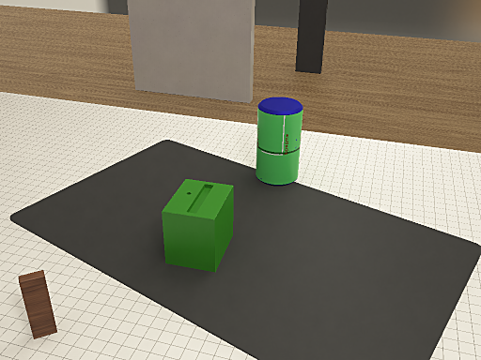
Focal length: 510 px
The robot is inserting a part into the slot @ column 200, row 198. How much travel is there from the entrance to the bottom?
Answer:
Roughly 5 millimeters.
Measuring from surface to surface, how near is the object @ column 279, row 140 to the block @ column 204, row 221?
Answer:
Roughly 137 millimeters.
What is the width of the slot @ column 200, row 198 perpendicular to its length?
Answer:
Roughly 12 millimeters.
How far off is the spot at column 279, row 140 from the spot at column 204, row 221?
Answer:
Roughly 219 millimeters.
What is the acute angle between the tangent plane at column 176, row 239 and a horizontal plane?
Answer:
Roughly 90 degrees.
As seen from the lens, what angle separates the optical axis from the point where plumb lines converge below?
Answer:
Roughly 61 degrees.
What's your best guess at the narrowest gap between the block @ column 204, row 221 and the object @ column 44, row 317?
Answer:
Roughly 141 millimeters.
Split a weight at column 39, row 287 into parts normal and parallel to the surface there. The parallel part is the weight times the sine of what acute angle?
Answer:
Roughly 90 degrees.
